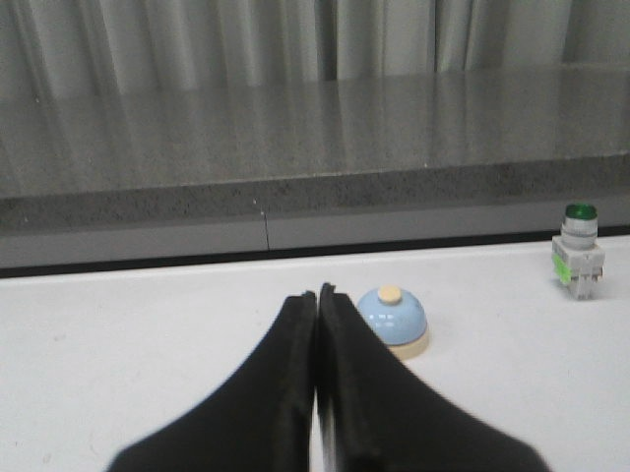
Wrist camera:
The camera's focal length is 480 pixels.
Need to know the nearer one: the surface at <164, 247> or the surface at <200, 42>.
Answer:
the surface at <164, 247>
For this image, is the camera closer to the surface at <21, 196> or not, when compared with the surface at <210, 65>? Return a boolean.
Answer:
true
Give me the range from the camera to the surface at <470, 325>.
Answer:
about 41.5 centimeters
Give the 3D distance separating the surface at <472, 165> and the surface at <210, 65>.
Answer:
about 81.1 centimeters
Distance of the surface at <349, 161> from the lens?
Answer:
about 53.8 centimeters
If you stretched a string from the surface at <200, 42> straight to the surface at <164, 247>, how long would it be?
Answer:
about 70.7 centimeters
